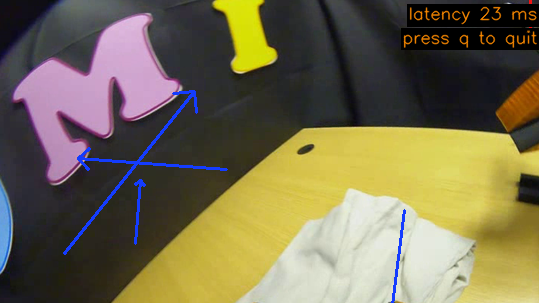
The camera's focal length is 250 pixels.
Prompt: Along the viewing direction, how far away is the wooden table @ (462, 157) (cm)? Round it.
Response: 39 centimetres.

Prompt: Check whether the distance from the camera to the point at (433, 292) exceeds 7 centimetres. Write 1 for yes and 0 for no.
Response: 1

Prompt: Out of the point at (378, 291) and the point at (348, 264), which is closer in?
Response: The point at (378, 291).

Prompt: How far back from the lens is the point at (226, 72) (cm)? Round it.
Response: 60 centimetres.

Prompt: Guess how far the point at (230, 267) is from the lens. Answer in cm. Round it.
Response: 39 centimetres.

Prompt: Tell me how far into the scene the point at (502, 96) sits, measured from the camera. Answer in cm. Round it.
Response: 55 centimetres.

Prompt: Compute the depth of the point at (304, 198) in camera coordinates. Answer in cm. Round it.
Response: 49 centimetres.

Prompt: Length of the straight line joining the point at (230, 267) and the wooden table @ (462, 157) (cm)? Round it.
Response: 53 centimetres.

